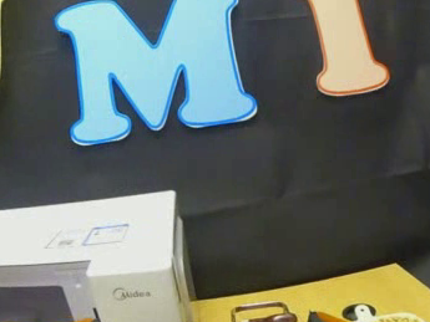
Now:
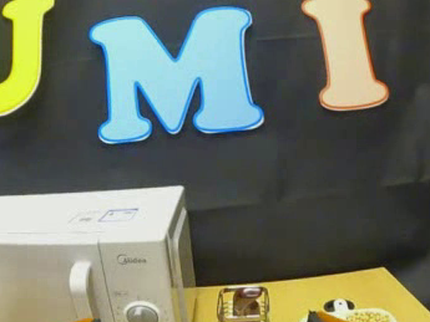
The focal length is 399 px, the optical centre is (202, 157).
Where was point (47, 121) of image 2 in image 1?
[11, 123]
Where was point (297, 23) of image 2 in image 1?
[287, 2]
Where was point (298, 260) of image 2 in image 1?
[305, 262]
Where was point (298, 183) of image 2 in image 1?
[299, 178]
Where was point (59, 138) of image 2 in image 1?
[25, 142]
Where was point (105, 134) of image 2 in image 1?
[78, 135]
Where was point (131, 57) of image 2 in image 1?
[104, 46]
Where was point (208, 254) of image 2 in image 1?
[206, 262]
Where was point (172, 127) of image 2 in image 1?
[154, 123]
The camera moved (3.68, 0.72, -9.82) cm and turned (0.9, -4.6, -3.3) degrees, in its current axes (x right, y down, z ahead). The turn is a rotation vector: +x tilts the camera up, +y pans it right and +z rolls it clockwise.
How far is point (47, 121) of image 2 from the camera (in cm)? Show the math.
Same point in image 1: (11, 123)
Lens distortion: too large to triangulate
Depth by eye ~ 81.1 cm
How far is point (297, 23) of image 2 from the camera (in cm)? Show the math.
Same point in image 1: (287, 2)
Lens distortion: too large to triangulate
Depth by eye ~ 81.5 cm
